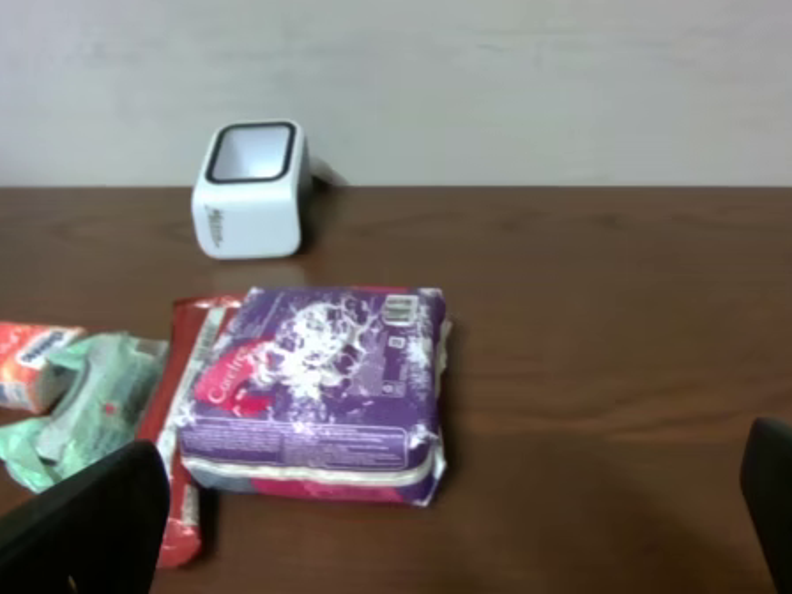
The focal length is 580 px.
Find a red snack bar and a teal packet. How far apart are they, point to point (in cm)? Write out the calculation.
Red snack bar: at (200, 319), depth ≈ 34.4 cm
Teal packet: at (46, 446), depth ≈ 26.8 cm
Difference in the image plane ≈ 6.8 cm
Depth difference = 34.4 − 26.8 = 7.6 cm
Straight-line distance = √(difference in the image plane² + depth difference²) = √(6.8² + 7.6²) = 10.2 cm
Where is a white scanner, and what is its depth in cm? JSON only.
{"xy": [255, 179], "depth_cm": 46.7}
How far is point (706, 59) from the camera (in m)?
0.52
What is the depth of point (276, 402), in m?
0.26
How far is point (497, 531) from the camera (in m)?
0.27
